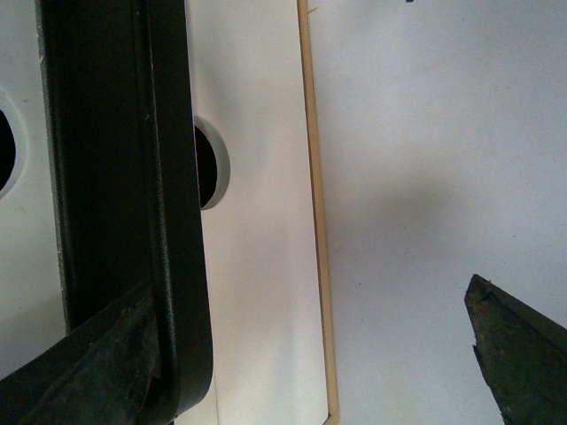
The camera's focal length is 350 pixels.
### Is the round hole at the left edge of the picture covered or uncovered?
Uncovered

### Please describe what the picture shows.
The picture shows a long black object with raised sides over a white panel with round dark holes and a tan edge, beside a plain pale surface, with dark gripper fingers at the lower corners.

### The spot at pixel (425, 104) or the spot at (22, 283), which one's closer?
The spot at (22, 283)

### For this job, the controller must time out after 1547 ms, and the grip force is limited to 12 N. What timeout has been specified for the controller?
1547 ms

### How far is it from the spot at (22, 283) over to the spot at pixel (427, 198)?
About 0.190 m

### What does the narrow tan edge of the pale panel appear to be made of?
It appears to be made of wood.

